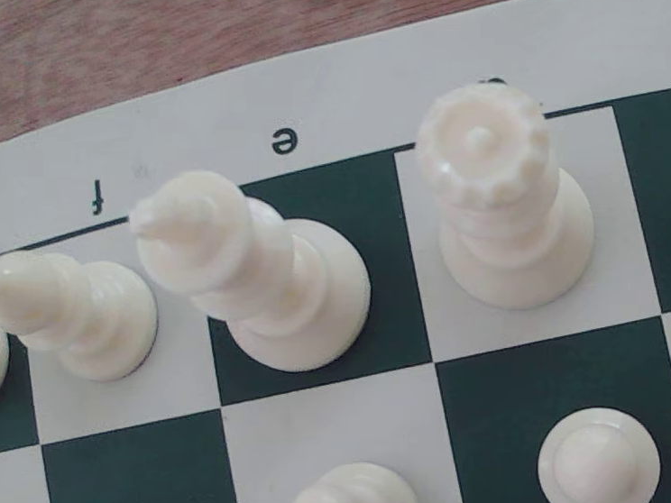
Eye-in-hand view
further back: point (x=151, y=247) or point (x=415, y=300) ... Point (x=415, y=300)
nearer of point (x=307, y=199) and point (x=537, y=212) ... Point (x=537, y=212)
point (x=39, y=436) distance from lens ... 7.7 inches
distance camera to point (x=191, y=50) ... 8.1 inches
